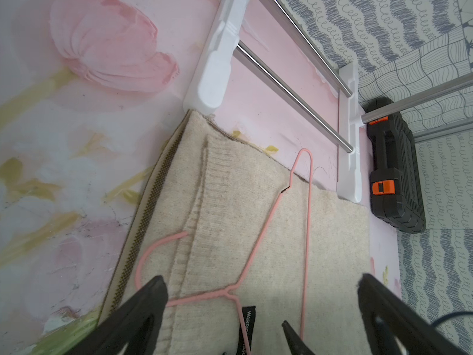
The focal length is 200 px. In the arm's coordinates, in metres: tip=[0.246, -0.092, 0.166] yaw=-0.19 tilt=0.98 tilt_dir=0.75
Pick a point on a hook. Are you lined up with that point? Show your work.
Hook: pixel (144, 257)
Where the gripper would land if lowered straight down: (173, 259)
Error right in the image ≈ -0.024 m
Error up in the image ≈ 0.003 m
Image right, in the arm's axes = (cos(yaw), sin(yaw)) = (cos(-0.19), sin(-0.19)) = (0.982, -0.189)
Image up, in the arm's axes = (-sin(yaw), cos(yaw)) = (0.189, 0.982)
Move = error right * image right + error up * image up = -0.024 * (0.982, -0.189) + 0.003 * (0.189, 0.982) = (-0.023, 0.007) m
Target = tip + move = (0.246, -0.092) + (-0.023, 0.007) = (0.223, -0.085) m
Distance to move = sqrt((-0.023)^2 + 0.007^2) = 0.024 m
Lined up (within 0.02 m)? 0.024 >= 0.02, so no
